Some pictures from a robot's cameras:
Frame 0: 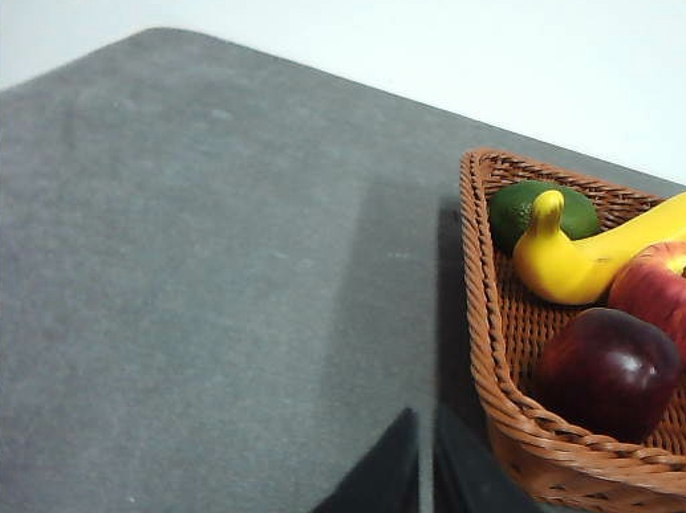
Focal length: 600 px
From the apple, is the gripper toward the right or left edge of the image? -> left
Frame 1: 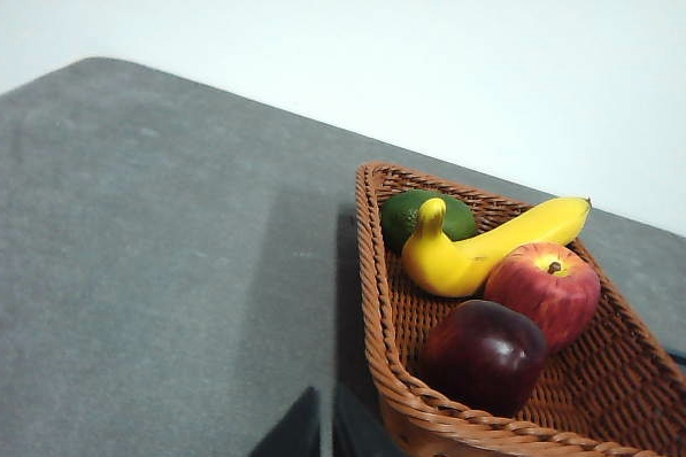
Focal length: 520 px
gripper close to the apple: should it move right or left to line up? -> right
